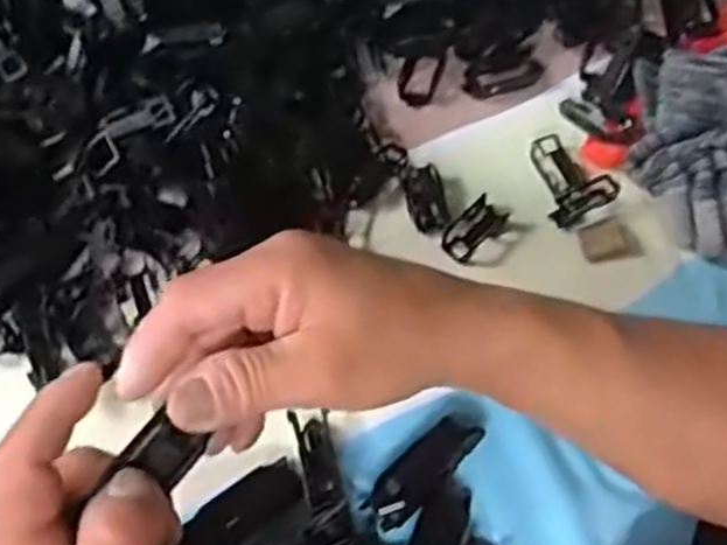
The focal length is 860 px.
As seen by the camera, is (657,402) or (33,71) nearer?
(657,402)

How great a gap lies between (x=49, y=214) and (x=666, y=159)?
0.333 meters

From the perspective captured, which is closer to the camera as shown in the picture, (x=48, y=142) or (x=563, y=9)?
(x=48, y=142)

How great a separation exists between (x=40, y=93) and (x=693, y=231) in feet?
1.175

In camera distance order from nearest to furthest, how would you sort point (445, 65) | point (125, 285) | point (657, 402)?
point (657, 402) < point (125, 285) < point (445, 65)

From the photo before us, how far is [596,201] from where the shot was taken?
1.540 ft

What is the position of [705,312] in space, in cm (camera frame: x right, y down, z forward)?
(18.5, 2.1, 44.3)

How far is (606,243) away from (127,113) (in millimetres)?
265

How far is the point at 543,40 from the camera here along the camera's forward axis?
1.760 feet

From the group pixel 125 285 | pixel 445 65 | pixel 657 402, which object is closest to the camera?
pixel 657 402

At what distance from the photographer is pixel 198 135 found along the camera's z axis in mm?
478

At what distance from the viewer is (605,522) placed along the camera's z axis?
15.52 inches

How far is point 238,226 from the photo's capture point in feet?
1.525

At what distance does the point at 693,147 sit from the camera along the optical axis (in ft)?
1.467

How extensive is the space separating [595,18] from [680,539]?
1.050 ft

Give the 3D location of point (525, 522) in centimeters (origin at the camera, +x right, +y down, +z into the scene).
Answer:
(7.7, 11.8, 39.8)

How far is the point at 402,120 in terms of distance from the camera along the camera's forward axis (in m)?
0.520

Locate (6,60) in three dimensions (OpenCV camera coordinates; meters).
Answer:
(-0.185, -0.112, 0.483)

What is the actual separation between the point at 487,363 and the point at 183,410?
118 mm

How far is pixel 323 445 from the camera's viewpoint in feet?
1.382

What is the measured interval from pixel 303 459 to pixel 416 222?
0.461 ft

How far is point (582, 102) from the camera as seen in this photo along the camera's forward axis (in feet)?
1.655

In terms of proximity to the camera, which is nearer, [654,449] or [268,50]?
[654,449]
